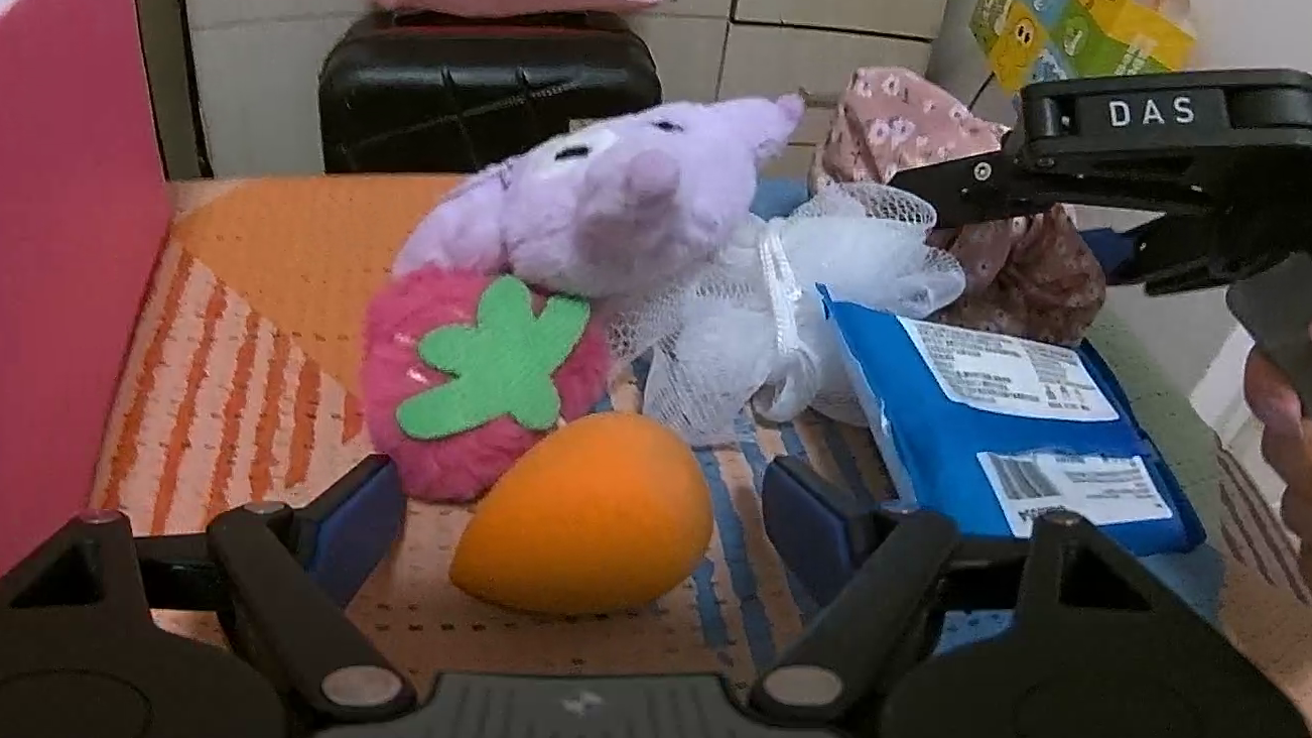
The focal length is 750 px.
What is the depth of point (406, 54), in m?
0.720
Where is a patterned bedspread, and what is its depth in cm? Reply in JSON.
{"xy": [248, 317], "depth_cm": 21.3}
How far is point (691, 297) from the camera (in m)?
0.191
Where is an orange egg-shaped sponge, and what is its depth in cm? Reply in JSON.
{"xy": [581, 526], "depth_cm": 13.7}
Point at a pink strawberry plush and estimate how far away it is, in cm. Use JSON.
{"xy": [469, 376], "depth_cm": 15.8}
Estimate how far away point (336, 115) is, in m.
0.715
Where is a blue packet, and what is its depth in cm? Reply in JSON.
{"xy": [1011, 418], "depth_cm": 16.2}
